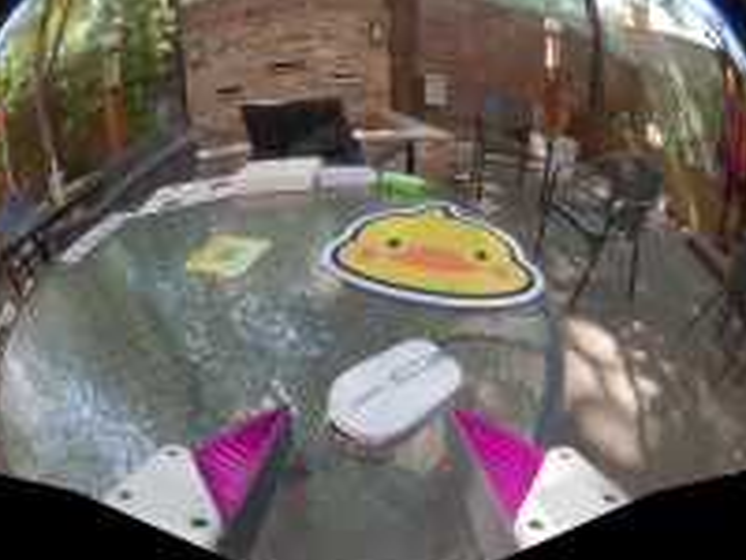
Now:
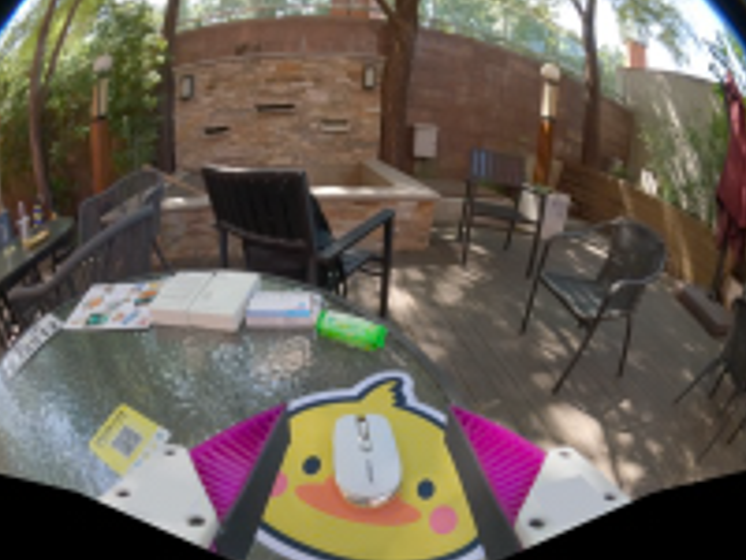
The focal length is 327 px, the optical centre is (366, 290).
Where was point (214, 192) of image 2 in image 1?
[252, 126]
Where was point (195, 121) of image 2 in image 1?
[208, 83]
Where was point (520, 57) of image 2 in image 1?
[523, 13]
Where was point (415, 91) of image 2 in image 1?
[422, 44]
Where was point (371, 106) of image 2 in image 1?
[379, 59]
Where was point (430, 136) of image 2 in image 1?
[439, 85]
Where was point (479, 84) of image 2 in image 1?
[484, 36]
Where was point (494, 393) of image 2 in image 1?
hidden
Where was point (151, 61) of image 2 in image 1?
[160, 32]
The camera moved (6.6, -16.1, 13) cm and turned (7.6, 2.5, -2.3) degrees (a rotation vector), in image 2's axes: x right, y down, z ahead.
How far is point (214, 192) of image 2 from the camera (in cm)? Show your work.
Match in image 1: (252, 126)
Lens distortion: too large to triangulate
Estimated depth: about 100.2 cm
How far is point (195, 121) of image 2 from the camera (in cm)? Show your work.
Match in image 1: (208, 83)
Lens distortion: too large to triangulate
Estimated depth: about 314.6 cm
